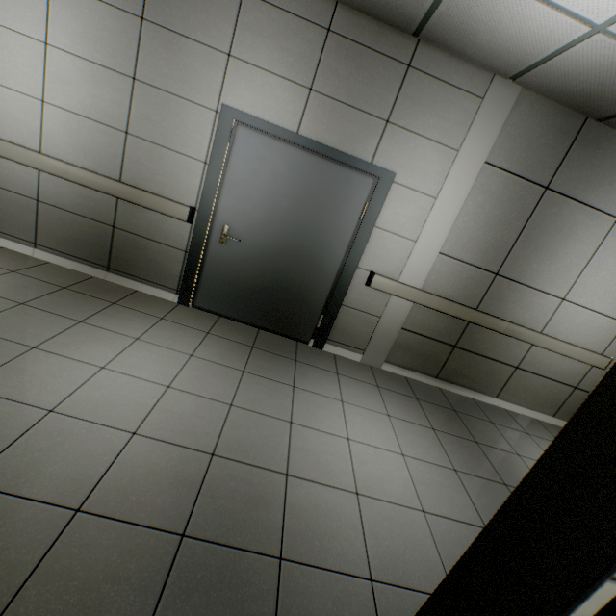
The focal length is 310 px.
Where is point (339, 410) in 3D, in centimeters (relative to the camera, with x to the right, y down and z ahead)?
(29, 96, 288)

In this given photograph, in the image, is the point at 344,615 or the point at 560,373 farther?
the point at 560,373

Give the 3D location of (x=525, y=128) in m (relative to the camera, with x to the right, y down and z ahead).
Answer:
(2.19, -1.81, 3.10)

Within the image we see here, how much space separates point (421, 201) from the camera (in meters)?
3.34

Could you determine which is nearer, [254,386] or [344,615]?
[344,615]

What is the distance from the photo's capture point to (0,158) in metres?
3.20

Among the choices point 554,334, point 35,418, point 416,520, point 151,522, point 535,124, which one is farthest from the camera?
point 554,334

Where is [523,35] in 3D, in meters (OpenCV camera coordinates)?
(1.62, -2.05, 2.32)

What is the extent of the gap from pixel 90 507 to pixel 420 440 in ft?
8.33

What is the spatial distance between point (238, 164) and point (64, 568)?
3218mm

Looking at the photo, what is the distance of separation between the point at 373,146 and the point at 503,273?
2098 millimetres

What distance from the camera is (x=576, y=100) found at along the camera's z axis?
2.85 metres

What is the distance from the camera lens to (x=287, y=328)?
12.6ft

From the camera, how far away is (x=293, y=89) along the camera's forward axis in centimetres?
299

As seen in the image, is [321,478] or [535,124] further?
[535,124]

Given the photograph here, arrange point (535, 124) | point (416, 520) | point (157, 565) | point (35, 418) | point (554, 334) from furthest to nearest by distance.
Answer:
point (554, 334) > point (535, 124) > point (416, 520) > point (35, 418) > point (157, 565)

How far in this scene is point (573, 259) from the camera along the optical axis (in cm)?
355

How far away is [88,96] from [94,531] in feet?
12.1

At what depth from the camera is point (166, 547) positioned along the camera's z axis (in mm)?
1438

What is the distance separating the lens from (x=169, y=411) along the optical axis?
2.17 m

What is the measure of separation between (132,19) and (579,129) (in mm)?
4430

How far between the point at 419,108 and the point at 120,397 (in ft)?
12.0

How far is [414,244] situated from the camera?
3.48 meters
